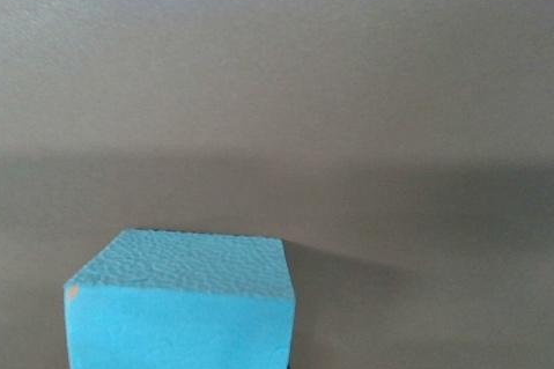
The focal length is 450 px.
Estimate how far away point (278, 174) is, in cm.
15.7
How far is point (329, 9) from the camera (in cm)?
14.0
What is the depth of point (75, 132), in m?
0.162
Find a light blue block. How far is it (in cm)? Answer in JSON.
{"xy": [179, 319], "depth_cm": 10.9}
